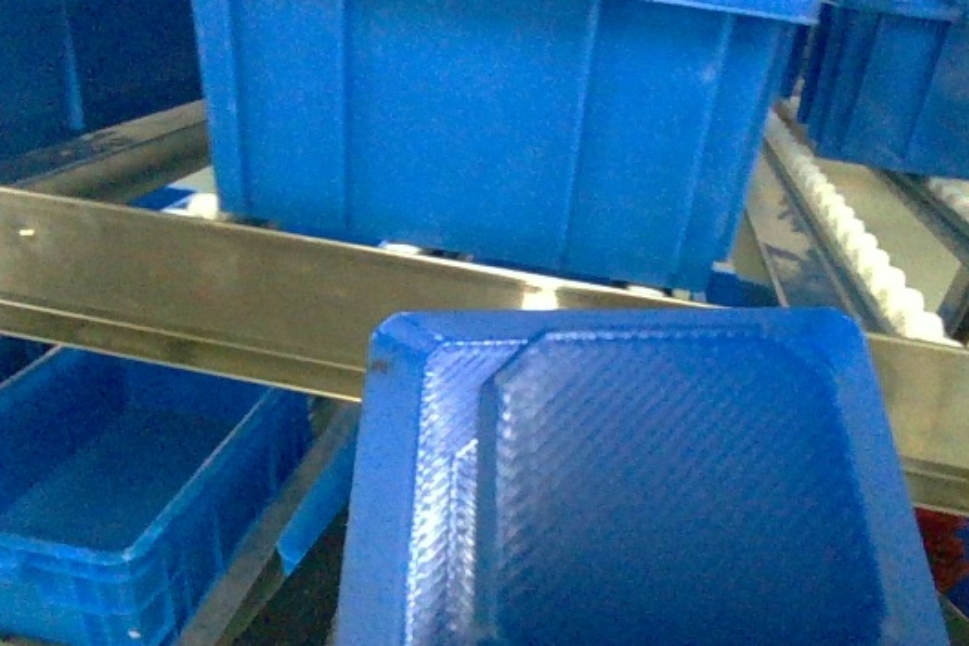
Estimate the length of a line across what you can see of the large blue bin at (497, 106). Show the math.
Physical size ~ 30.2 cm
Edges: (205, 69), (759, 140)
Size in the image = sqrt((759 - 205)**2 + (140 - 69)**2) = 559 px
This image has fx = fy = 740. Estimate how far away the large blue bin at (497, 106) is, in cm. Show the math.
Distance from the camera = focal length * physical size / size in the image = 740 * 30.2 / 559 = 40.0 cm
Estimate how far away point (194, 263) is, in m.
0.393
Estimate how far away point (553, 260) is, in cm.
42.3
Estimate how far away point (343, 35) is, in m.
0.377
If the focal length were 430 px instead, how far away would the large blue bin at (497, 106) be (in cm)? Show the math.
Distance from the camera = focal length * physical size / size in the image = 430 * 30.2 / 559 = 23.2 cm
